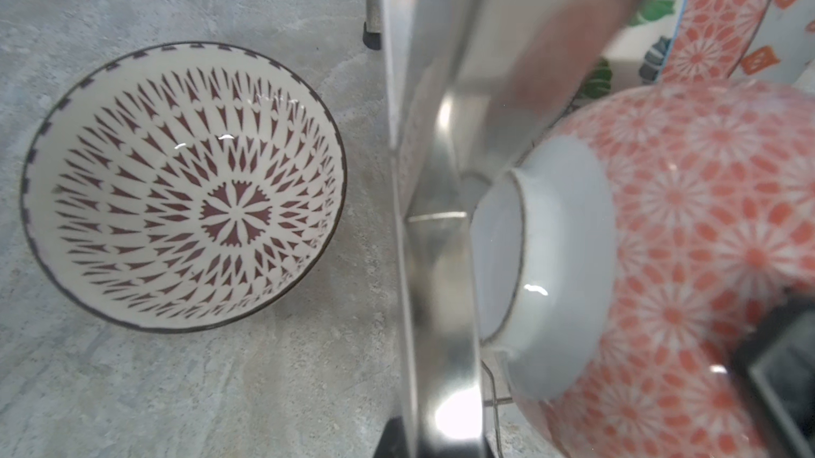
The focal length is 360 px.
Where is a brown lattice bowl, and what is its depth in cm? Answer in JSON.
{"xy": [185, 174], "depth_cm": 18.1}
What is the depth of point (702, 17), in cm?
11.9
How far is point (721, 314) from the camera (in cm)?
6.1
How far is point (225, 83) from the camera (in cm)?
16.9
